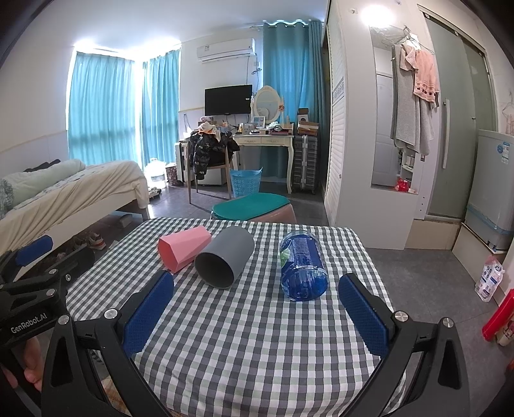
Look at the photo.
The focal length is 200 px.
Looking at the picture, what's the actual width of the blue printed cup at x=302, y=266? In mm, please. about 62 mm
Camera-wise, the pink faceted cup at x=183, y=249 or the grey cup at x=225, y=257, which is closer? the grey cup
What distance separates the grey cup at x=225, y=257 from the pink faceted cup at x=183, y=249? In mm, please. about 97 mm
